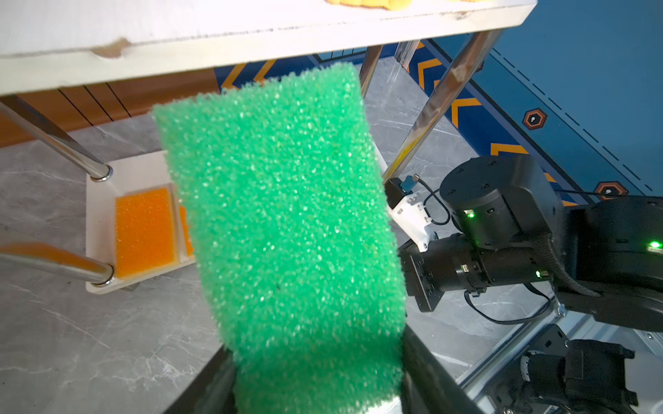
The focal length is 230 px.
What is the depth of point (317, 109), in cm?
8.0
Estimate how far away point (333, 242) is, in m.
0.079
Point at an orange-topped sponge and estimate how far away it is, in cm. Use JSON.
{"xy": [146, 250], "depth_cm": 31.8}
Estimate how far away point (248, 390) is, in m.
0.075
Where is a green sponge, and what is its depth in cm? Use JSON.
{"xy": [272, 164], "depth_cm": 7.7}
